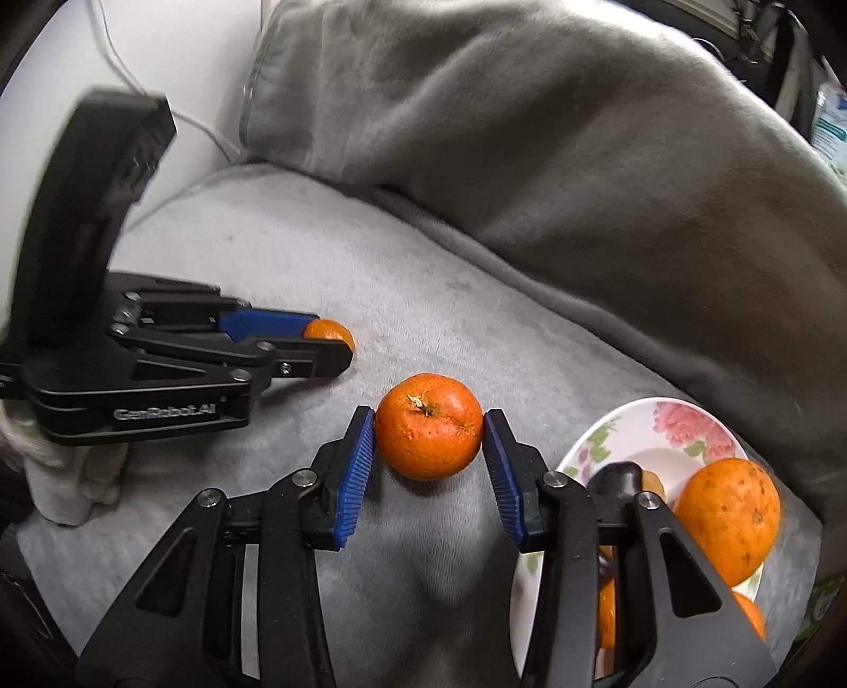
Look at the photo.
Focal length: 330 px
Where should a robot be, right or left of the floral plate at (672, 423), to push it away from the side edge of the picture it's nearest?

Right

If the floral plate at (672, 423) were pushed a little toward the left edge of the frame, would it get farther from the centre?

No

